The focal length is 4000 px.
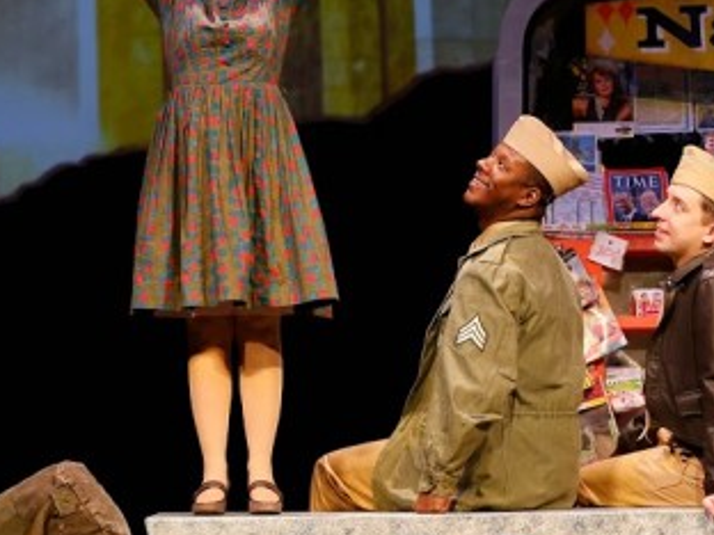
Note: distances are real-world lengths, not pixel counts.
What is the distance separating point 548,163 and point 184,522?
136 centimetres

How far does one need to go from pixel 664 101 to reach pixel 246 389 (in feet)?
13.7

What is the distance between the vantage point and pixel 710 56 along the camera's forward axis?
1342cm

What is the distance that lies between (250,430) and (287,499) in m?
5.06

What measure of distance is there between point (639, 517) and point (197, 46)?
5.10 feet

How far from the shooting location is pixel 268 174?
31.1 ft

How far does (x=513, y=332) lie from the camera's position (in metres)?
9.27

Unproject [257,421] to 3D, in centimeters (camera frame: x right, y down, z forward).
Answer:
(-24, 37, 962)

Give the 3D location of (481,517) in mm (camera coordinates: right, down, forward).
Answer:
(282, 566, 9046)

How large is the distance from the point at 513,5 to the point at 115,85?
1908mm

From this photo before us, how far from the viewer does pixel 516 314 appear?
30.7ft

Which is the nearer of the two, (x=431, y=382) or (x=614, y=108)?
(x=431, y=382)

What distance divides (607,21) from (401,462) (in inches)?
166

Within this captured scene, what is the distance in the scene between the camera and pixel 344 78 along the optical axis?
14.3m

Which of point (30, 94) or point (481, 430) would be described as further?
point (30, 94)

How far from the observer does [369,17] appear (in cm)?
1430

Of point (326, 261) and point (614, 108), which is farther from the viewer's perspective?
point (614, 108)

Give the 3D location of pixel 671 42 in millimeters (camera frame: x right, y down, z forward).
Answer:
(1058, -758, 13431)

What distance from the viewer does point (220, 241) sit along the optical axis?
933 cm

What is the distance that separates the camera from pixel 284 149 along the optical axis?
9.55 metres

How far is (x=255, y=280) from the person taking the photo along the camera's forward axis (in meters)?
9.51
